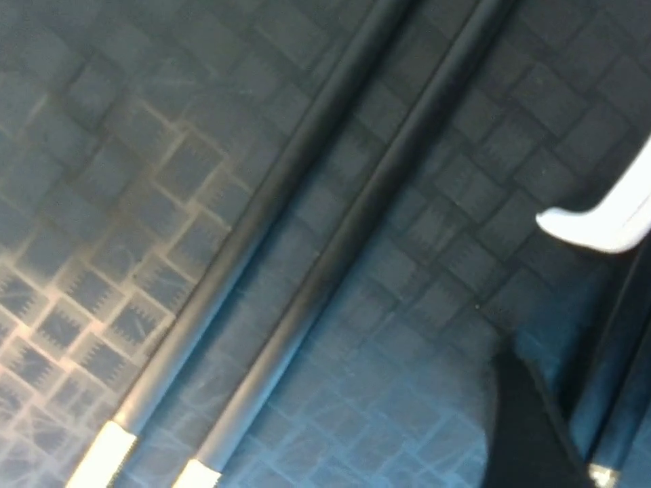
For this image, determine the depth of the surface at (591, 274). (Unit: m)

Approx. 0.096 m.

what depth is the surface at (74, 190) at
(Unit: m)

Approx. 0.100 m.

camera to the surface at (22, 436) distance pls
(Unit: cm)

Approx. 10.9 cm.

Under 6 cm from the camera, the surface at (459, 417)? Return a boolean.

False

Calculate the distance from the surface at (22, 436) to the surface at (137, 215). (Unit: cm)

Approx. 4.5 cm.

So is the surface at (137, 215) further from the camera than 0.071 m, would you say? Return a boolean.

True

